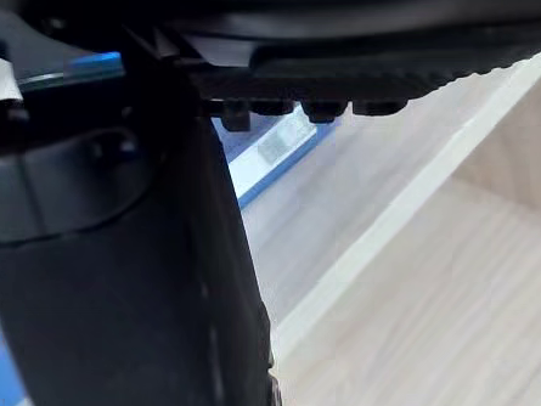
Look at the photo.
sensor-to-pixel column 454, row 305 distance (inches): 21.9
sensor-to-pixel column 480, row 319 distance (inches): 20.8
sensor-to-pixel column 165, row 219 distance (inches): 2.1
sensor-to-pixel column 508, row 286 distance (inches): 20.6
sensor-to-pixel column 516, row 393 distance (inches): 18.4
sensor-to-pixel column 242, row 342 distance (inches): 2.7
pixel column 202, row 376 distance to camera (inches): 2.4
